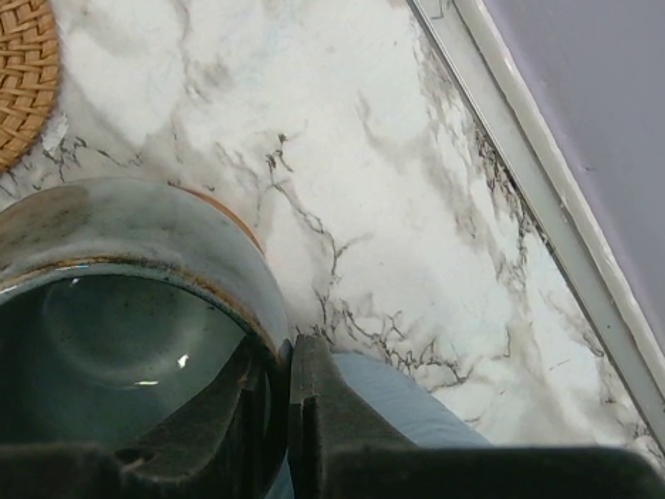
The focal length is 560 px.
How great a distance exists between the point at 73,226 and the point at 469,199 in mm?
192

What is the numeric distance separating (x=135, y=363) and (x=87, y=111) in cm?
9.0

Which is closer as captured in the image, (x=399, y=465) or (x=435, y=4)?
(x=399, y=465)

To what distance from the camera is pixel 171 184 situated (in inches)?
8.21

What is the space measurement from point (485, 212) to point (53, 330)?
193 mm

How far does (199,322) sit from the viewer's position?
6.91 inches

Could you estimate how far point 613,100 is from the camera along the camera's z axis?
25.1 cm

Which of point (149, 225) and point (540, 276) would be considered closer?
point (149, 225)

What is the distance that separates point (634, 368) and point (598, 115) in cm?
15.6

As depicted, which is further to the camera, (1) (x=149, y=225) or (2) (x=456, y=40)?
(2) (x=456, y=40)

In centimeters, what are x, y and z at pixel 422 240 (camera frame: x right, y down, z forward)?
(4.1, -0.4, 25.6)

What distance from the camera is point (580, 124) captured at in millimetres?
273

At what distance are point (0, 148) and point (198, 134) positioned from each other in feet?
0.220

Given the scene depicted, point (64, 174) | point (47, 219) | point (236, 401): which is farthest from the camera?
point (64, 174)

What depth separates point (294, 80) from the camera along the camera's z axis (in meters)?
0.223

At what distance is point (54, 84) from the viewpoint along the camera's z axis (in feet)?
0.606

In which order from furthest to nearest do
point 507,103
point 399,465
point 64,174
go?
point 507,103 > point 64,174 > point 399,465

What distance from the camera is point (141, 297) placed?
0.174 metres

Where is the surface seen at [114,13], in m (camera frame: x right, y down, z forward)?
(-0.076, -0.082, 0.194)

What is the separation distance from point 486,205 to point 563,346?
93mm

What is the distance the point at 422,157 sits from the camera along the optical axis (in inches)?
9.91

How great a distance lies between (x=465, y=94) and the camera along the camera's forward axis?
0.258 meters

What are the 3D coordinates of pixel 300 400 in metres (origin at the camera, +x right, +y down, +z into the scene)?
(-0.006, 0.026, 0.095)
